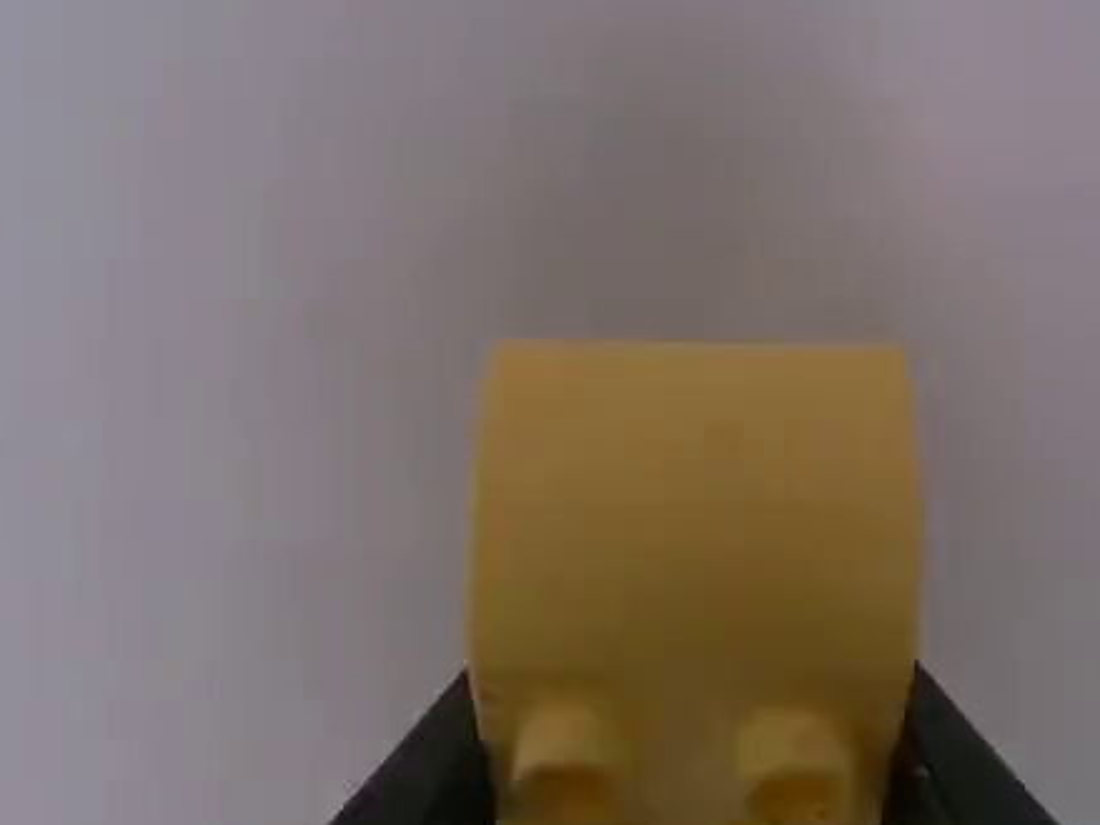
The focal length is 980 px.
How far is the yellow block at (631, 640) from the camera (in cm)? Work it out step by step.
Actual size: about 3.3 cm
Opposite edges: (469, 640), (915, 640)
Size in the image = 915 - 469 = 446 px
Depth = focal length * actual size / size in the image = 980 * 3.3 / 446 = 7.3 cm
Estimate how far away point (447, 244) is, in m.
0.138
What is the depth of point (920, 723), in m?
0.075
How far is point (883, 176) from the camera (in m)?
0.133
